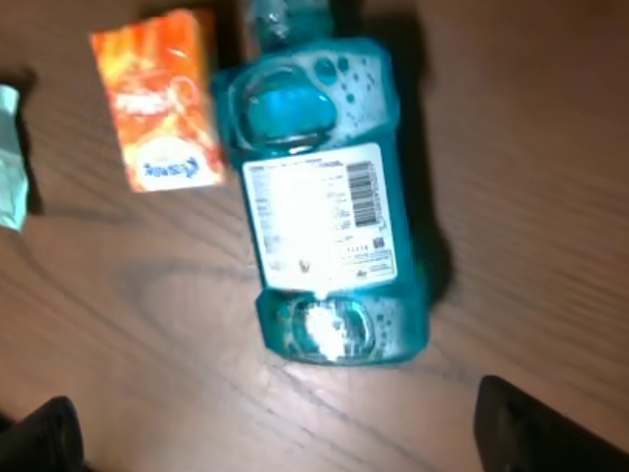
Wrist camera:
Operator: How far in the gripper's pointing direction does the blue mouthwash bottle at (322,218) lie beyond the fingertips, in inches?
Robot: Around 4.3 inches
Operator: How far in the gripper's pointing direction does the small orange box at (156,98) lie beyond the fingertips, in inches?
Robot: Around 5.8 inches
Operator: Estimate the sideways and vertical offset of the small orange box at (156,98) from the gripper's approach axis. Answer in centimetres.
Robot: Left by 4.6 centimetres, then up by 3.9 centimetres
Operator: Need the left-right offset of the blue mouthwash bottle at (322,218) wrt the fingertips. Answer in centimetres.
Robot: Right by 2.2 centimetres
